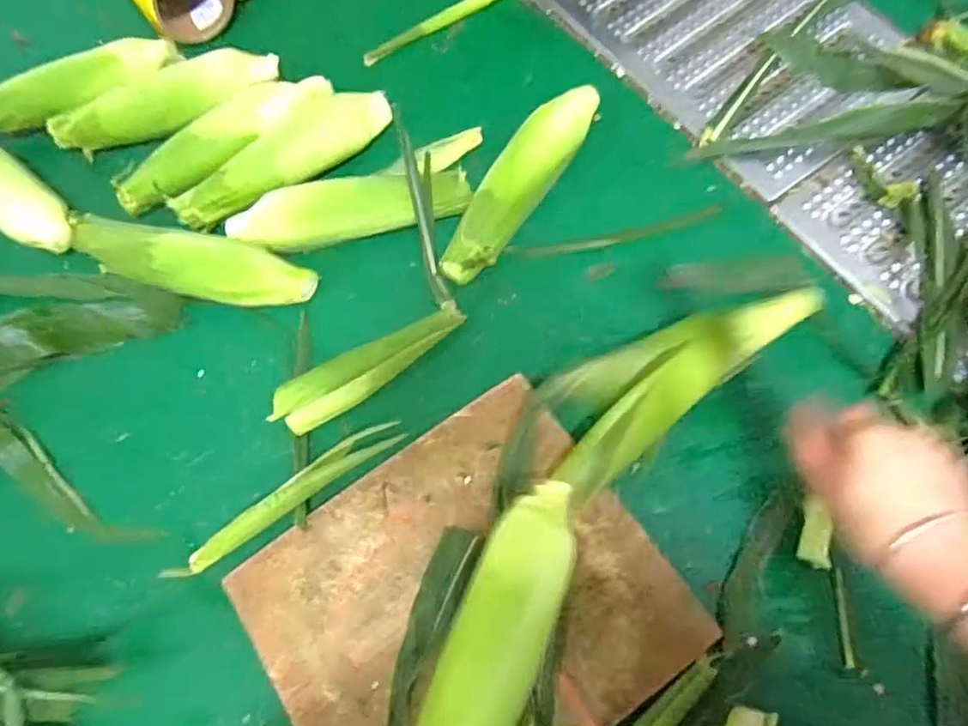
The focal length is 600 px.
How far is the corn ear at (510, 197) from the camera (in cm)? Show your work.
Edges: (589, 84), (447, 278)
True size ≈ 23.0 cm
Size in pixels = sqrt((589 - 447)^2 + (278 - 84)^2) = 240 px
Distance = focal length * true size / size in pixels = 600 * 23.0 / 240 = 57.5 cm
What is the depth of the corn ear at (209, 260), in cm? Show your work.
Edges: (72, 239), (318, 287)
True size ≈ 23.3 cm
Size in pixels = sqrt((318 - 72)^2 + (287 - 239)^2) = 251 px
Distance = focal length * true size / size in pixels = 600 * 23.3 / 251 = 55.7 cm
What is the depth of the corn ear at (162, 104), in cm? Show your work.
Edges: (58, 146), (276, 55)
True size ≈ 24.3 cm
Size in pixels = sqrt((276 - 58)^2 + (146 - 55)^2) = 236 px
Distance = focal length * true size / size in pixels = 600 * 24.3 / 236 = 61.8 cm
